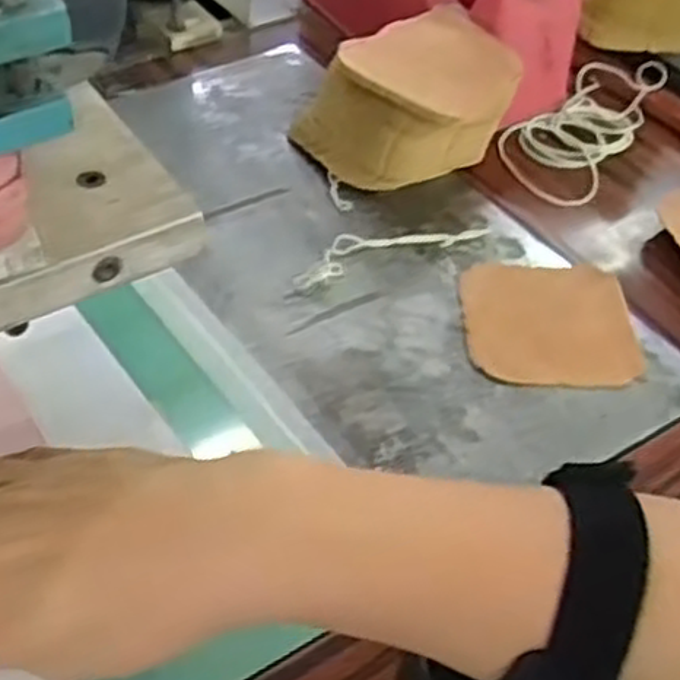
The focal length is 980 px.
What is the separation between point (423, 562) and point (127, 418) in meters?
0.179

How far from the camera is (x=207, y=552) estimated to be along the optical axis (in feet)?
0.897

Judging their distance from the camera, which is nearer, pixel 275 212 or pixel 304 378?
pixel 304 378

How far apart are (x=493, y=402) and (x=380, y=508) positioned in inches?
6.66

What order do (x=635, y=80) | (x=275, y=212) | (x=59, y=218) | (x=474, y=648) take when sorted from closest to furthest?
1. (x=474, y=648)
2. (x=59, y=218)
3. (x=275, y=212)
4. (x=635, y=80)

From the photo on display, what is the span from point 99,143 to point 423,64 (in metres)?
0.211

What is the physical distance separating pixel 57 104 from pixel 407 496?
0.501ft

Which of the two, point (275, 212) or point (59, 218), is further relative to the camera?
point (275, 212)

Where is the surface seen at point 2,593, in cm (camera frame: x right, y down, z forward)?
(-10.0, 7.5, 28.2)

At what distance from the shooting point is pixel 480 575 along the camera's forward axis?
268mm

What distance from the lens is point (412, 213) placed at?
53.0 cm

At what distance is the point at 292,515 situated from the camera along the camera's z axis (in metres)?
0.278

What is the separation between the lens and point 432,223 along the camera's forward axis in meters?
0.527

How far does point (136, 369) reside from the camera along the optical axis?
1.417 ft

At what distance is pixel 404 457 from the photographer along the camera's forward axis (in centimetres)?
41.6

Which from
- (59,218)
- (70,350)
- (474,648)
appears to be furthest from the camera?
(70,350)

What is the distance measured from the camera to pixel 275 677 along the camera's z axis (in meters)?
0.339

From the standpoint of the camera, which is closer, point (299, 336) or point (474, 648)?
point (474, 648)

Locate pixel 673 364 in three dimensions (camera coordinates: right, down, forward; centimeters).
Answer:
(15.3, 1.2, 46.3)

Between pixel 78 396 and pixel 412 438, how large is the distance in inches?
5.69

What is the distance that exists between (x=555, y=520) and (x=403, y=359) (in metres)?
0.186

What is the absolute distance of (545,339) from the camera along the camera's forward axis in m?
0.468

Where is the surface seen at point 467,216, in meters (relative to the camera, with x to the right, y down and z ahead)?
(0.067, -0.064, 0.530)
